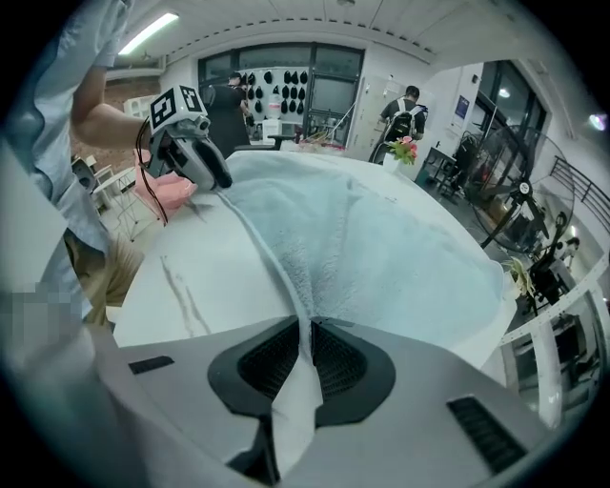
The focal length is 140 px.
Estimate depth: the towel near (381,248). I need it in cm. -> It's roughly 17.2 centimetres from the lens.
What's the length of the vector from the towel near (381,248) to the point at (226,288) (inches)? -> roughly 7.3 inches
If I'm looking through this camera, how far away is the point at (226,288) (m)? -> Depth: 0.129 metres.
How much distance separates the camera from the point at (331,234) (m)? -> Its depth is about 0.178 metres.
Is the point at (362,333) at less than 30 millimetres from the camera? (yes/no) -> No
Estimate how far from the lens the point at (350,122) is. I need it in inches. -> 91.1 inches.
